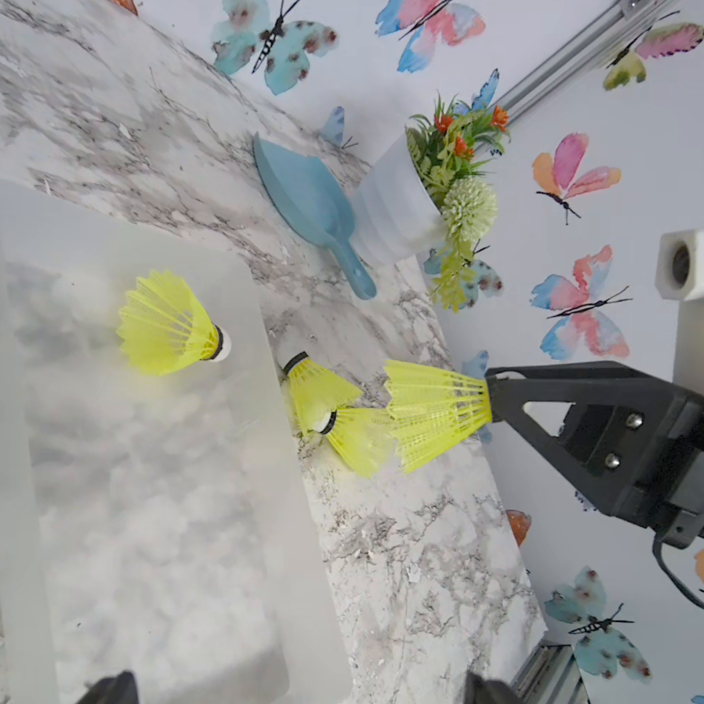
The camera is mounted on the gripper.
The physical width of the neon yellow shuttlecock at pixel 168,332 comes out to 5.8 centimetres.
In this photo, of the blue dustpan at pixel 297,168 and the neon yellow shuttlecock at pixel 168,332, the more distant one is the blue dustpan.
